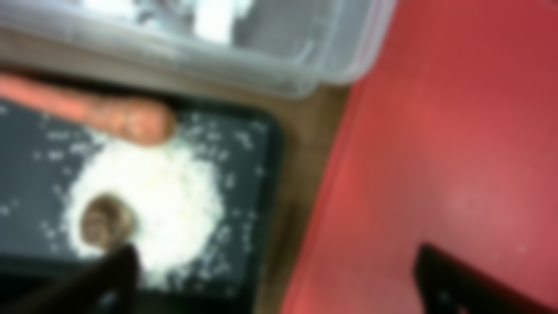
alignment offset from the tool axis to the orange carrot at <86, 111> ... left: 140mm, up: 13mm
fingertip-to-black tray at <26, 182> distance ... 250mm
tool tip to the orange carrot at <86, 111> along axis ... 128mm
